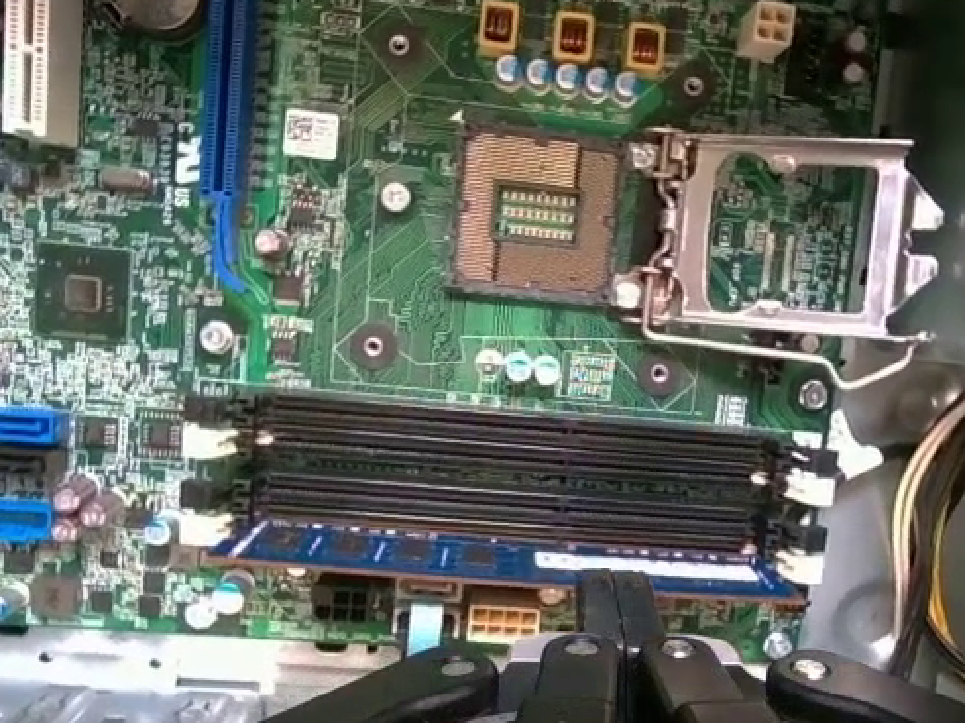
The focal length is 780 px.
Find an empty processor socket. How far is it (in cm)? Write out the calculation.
Position in the image: (537, 211)
Edge pixels: (528, 296), (545, 133)
Size in pixels = √((545 − 528)² + (296 − 133)²) = 164 px
True size ≈ 4.1 cm
Depth = focal length × true size ÷ size in pixels = 780 × 4.1 ÷ 164 = 19.5 cm
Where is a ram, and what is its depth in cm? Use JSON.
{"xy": [496, 560], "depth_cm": 18.4}
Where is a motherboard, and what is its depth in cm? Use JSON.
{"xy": [380, 283], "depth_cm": 19.8}
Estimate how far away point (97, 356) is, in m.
0.193
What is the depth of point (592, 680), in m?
0.106
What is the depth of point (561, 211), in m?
0.199
